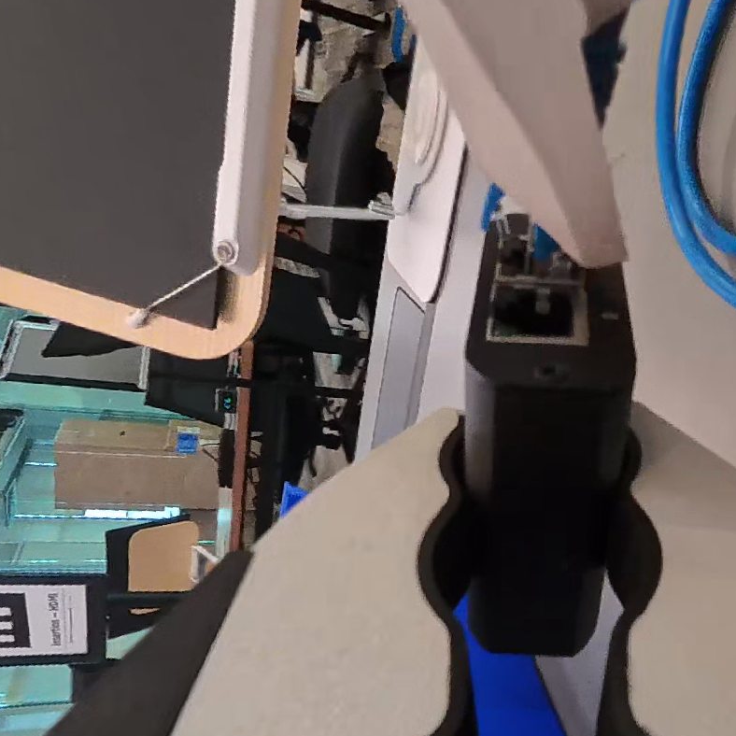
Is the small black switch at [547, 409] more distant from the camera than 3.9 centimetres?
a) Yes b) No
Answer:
a
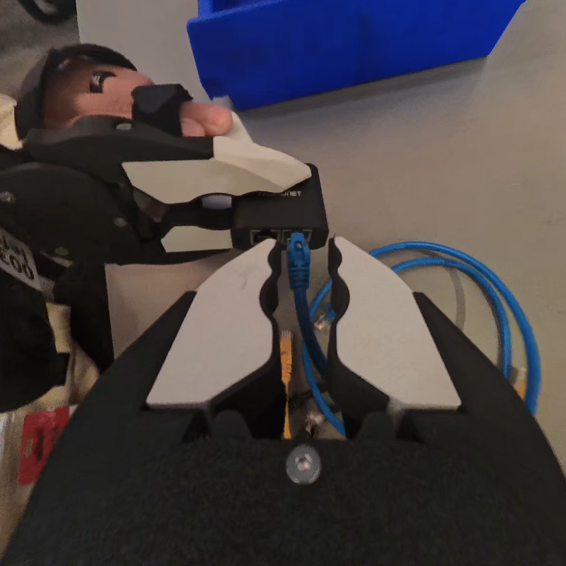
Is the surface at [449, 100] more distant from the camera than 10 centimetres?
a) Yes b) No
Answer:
a
